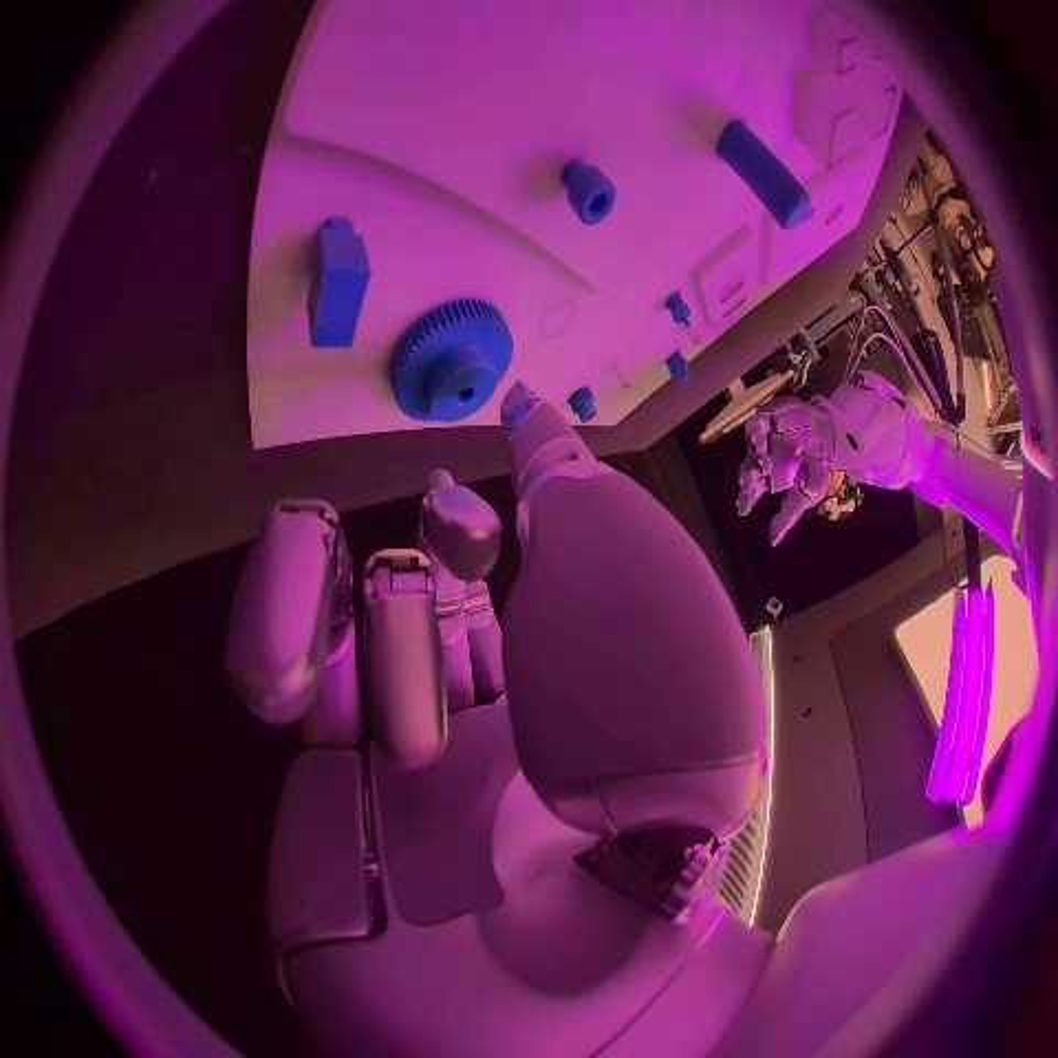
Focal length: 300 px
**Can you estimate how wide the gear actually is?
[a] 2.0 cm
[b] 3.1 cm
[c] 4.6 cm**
c

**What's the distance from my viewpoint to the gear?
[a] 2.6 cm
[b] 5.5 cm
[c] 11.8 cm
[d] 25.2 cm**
c

